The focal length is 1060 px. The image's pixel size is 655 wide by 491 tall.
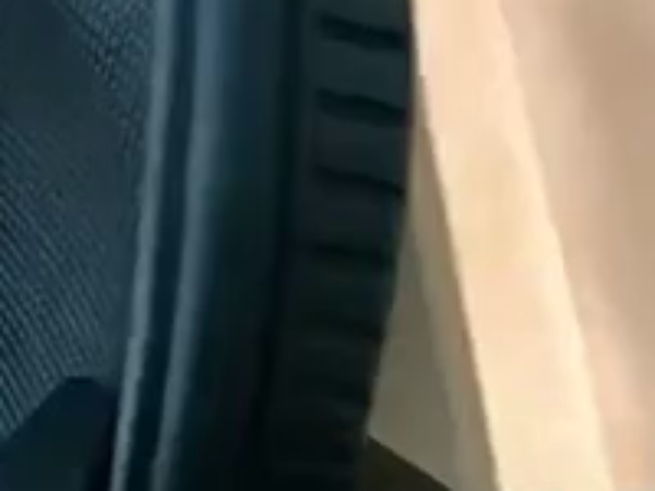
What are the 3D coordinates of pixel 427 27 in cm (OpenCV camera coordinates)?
(2.7, -6.2, 31.5)

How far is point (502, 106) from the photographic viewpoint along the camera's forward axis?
0.304 m

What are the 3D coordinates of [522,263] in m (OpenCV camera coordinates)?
(0.050, 0.005, 0.302)

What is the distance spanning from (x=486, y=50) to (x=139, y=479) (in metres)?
0.248

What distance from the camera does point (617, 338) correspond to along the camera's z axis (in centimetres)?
29.0

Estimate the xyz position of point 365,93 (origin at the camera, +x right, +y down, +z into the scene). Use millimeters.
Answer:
(2, -10, 74)

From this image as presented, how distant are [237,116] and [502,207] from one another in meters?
0.239

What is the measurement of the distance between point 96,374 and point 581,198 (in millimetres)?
208

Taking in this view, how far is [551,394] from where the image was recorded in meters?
0.298

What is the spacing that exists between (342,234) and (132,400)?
1.9 cm

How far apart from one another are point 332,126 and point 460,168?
0.241 m

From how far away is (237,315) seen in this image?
72mm

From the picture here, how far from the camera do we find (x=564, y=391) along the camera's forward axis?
0.973 feet

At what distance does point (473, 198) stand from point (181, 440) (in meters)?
0.242

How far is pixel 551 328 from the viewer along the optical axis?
0.298 metres

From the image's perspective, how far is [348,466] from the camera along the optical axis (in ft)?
0.255

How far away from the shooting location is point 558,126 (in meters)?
0.297

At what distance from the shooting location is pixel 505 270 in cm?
30.4
